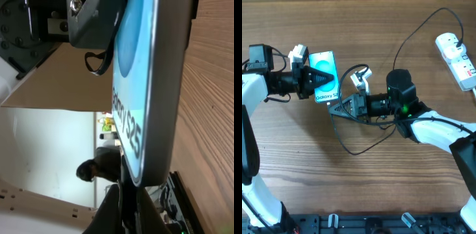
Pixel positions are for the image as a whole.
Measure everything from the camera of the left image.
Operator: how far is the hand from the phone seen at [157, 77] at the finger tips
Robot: roughly 68 millimeters
